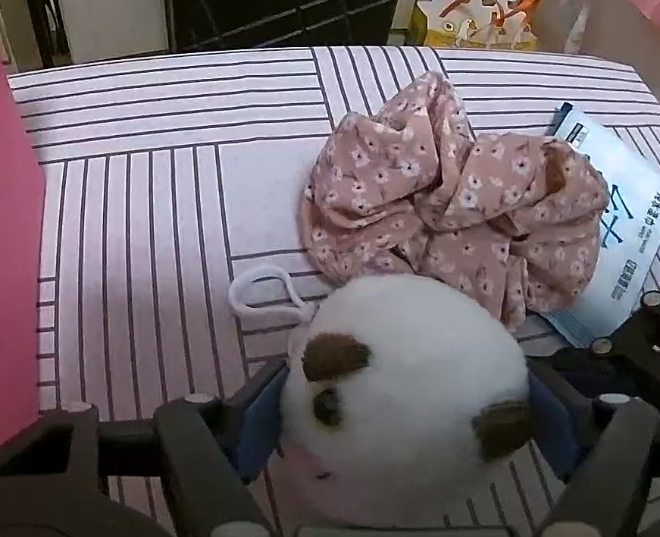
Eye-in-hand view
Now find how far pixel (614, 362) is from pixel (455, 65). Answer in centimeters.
The distance of pixel (455, 65) from pixel (614, 362) is about 19.4 cm.
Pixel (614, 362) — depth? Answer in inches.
The depth of pixel (614, 362) is 6.4 in.
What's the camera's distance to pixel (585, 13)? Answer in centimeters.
Pixel (585, 13) sits 94.0 cm from the camera.
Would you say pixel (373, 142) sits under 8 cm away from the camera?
no
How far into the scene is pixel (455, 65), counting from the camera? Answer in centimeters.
Looking through the camera, pixel (455, 65) is about 29.2 cm away.
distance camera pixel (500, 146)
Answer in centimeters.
The z-distance from the camera to pixel (500, 146) is 16.4 cm.
